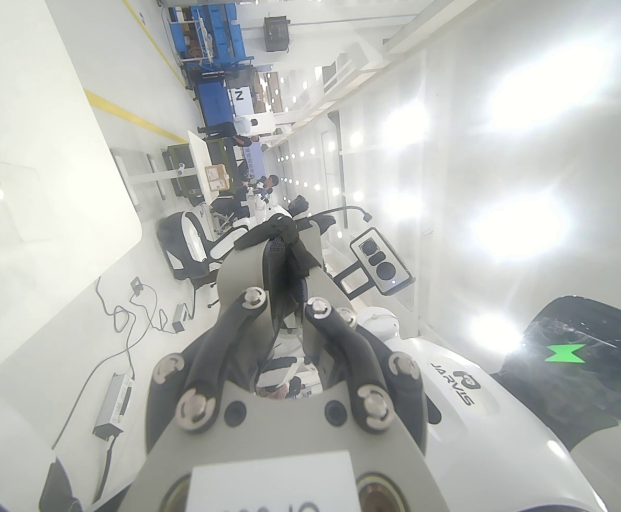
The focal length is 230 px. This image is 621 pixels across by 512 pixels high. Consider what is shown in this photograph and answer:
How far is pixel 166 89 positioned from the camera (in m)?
3.37

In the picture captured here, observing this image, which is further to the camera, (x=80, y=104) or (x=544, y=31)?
(x=544, y=31)

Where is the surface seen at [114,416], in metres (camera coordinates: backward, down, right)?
(-1.103, 0.786, -0.967)

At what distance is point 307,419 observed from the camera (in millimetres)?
65

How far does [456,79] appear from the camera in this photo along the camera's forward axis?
12.351 feet

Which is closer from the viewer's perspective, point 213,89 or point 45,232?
point 45,232

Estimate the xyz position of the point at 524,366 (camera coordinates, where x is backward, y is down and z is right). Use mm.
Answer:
(-467, 200, 385)

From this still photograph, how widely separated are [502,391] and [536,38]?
175.88 inches

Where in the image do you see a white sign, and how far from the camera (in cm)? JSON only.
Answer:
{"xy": [239, 96], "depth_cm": 566.1}

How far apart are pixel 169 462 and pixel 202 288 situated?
3.35 metres

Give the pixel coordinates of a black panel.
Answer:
[587,391]

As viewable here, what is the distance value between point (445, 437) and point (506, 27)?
4.88 metres

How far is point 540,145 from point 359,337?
4254mm

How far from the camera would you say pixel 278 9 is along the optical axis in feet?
15.58

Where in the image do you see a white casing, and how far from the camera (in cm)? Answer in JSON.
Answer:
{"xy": [493, 443], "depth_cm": 32.3}

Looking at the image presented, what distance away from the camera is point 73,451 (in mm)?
910

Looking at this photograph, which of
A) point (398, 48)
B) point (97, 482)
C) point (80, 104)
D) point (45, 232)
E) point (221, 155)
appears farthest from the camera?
point (398, 48)

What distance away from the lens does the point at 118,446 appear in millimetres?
1150

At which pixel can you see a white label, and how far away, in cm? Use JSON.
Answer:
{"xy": [268, 487], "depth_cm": 5.2}

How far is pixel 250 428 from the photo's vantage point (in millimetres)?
62

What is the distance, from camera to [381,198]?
5513mm
